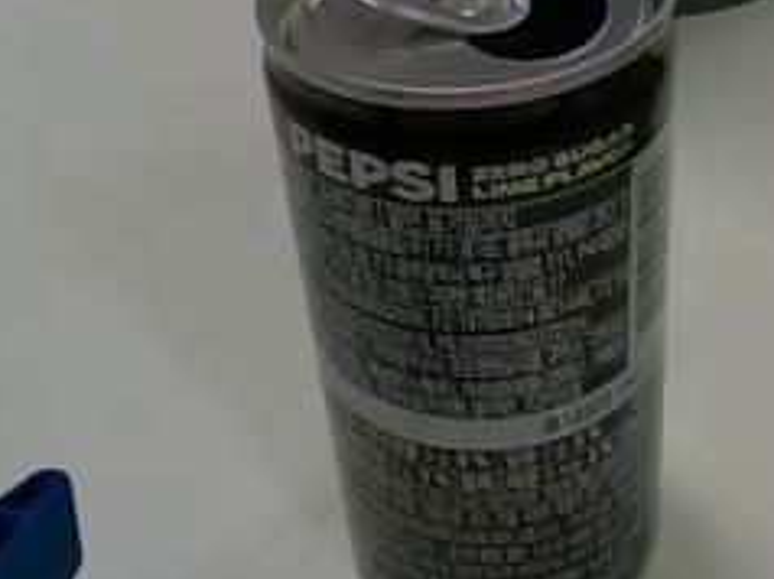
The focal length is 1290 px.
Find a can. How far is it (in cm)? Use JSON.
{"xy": [476, 148], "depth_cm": 14.3}
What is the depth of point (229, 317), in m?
0.26
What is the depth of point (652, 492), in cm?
19.9
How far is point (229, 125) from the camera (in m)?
0.32
